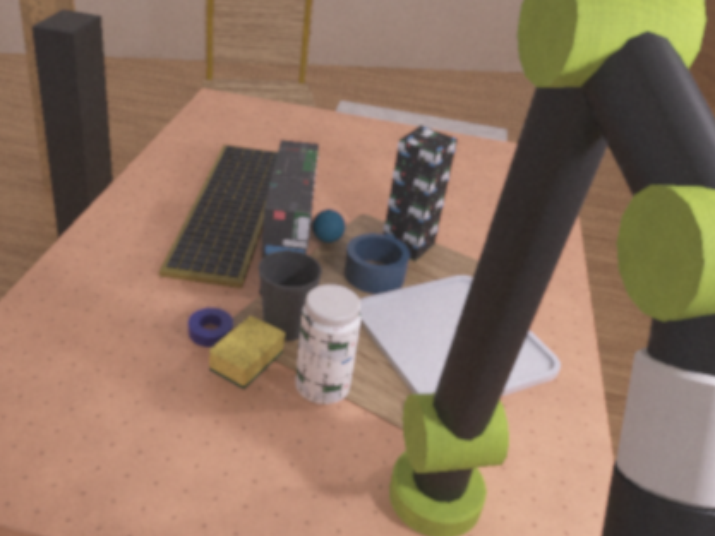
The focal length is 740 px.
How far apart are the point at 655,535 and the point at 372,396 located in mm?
537

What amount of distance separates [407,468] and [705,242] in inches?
20.14

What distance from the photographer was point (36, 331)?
98.7 cm

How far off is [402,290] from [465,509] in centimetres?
40.0

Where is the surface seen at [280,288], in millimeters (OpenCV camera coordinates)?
(-101, 27, 961)

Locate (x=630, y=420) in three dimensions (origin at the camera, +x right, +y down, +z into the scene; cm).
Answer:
(16.7, 9.3, 47.4)

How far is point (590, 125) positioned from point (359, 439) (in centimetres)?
52.9

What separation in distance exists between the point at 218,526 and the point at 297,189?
0.479 m

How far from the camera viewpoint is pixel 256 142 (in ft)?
4.936

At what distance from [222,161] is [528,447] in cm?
77.6

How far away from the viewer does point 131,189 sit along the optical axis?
4.280 feet

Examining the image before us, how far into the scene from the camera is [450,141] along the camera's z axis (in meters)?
1.144

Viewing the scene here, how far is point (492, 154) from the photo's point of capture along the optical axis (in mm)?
1585

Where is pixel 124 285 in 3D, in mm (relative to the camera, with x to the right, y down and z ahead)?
(-349, 26, 1089)

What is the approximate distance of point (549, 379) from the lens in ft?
3.395

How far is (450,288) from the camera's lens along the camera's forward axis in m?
1.173

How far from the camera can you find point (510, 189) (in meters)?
0.573

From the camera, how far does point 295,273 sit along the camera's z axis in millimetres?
1041
